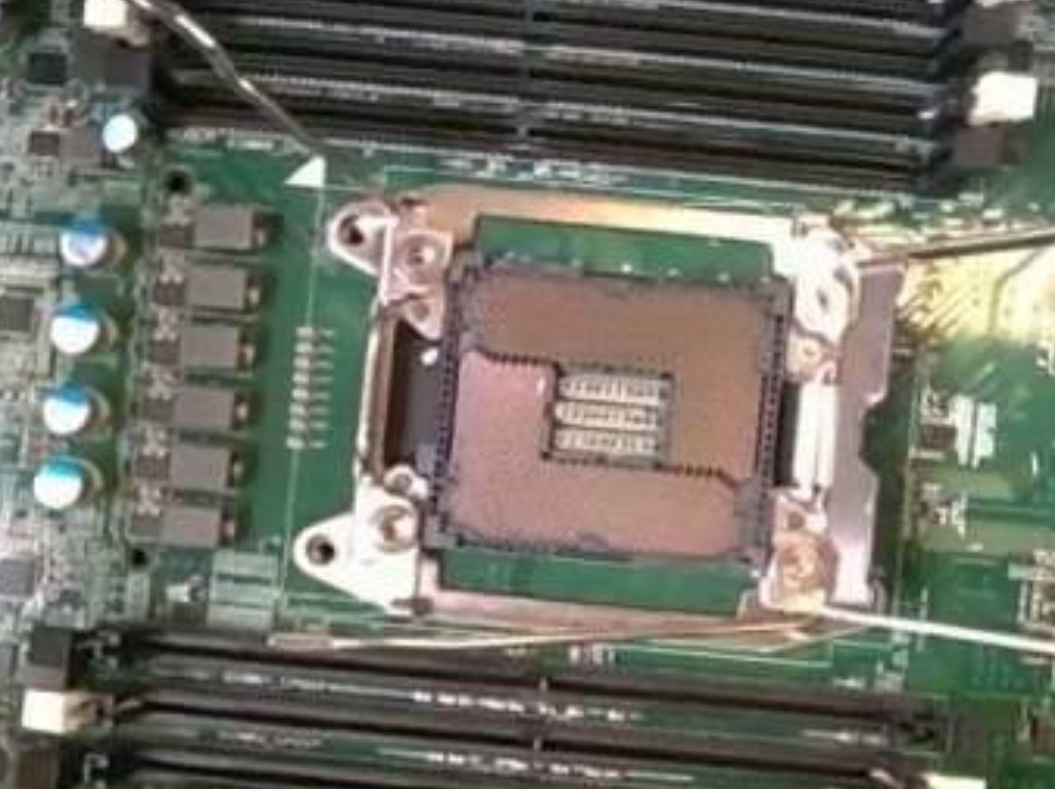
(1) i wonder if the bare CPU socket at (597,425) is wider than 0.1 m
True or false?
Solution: False
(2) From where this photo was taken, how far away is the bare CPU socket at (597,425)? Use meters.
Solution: 0.217 m
